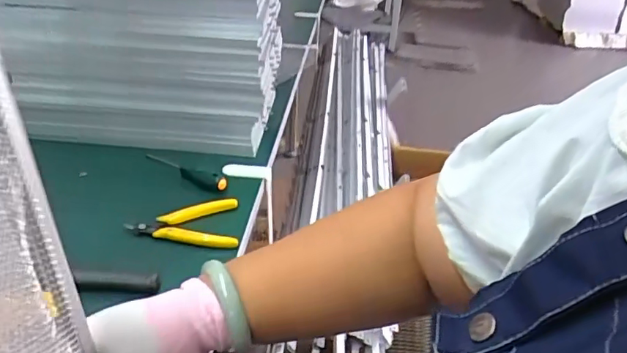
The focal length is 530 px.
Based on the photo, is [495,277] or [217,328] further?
[217,328]

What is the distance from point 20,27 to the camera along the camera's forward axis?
658 mm

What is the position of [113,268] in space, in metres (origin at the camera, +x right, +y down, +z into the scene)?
(-0.207, 0.095, 0.552)

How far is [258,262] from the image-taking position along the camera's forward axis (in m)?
0.397

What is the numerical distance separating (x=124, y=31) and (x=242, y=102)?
0.165 meters

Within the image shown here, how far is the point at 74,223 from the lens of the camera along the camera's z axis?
22.56 inches

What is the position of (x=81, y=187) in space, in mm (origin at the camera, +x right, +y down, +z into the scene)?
(-275, 13, 632)

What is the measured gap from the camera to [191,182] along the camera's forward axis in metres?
0.660

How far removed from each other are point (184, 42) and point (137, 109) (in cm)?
11.5

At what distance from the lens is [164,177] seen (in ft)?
2.205

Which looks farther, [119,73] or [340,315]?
[119,73]

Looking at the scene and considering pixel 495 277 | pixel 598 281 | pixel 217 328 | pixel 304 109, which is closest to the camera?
pixel 598 281

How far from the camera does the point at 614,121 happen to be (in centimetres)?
23.4

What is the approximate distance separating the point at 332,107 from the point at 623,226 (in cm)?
90.8

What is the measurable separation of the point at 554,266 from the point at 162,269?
1.407 feet

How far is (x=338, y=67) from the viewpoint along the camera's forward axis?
1248mm

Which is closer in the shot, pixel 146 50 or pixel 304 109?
pixel 146 50

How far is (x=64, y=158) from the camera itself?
2.319 feet

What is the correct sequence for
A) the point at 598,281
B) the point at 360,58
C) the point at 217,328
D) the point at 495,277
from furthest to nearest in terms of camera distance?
the point at 360,58, the point at 217,328, the point at 495,277, the point at 598,281

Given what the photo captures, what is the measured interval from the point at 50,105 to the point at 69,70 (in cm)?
6.2

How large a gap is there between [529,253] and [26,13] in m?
0.647

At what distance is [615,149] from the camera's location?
230mm

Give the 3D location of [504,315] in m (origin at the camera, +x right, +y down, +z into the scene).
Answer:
(0.086, 0.063, 0.241)
